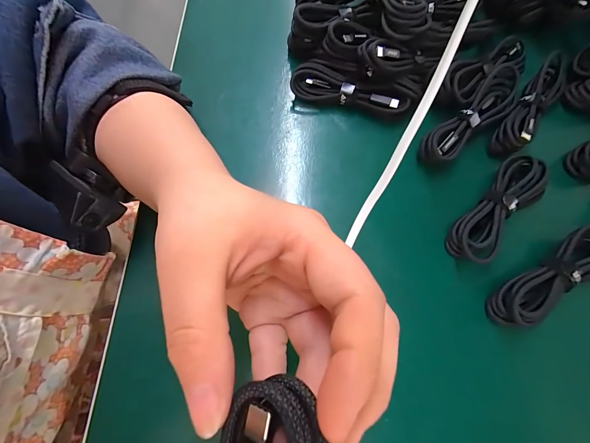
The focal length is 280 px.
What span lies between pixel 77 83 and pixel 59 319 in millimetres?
162

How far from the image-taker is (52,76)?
0.601 ft

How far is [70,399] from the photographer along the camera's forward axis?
0.212m

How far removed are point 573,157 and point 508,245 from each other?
0.094 m

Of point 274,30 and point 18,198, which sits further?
point 274,30

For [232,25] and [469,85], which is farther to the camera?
[232,25]

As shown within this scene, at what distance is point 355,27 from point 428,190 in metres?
0.168

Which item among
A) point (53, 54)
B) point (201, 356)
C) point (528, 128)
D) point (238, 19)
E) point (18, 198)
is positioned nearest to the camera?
point (201, 356)

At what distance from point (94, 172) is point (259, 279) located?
0.472 ft

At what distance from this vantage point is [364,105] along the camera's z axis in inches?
10.45

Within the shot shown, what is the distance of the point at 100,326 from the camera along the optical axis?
0.286m

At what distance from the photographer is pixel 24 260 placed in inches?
6.58

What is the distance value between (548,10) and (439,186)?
218 millimetres

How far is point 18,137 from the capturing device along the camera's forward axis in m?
0.179

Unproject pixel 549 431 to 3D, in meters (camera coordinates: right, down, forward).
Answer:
(0.213, 0.175, 0.231)

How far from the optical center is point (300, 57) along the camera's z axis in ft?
0.937

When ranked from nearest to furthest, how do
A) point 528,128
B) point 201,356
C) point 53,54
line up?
point 201,356 → point 53,54 → point 528,128

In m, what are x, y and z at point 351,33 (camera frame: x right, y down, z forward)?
(0.052, -0.174, 0.256)

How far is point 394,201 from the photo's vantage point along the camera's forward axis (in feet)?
0.930

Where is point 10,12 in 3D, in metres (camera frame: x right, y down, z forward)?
(-0.170, -0.125, 0.166)

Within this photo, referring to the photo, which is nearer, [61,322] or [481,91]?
[61,322]

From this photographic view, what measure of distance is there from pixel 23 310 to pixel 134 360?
0.077m

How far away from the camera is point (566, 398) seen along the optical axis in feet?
0.768
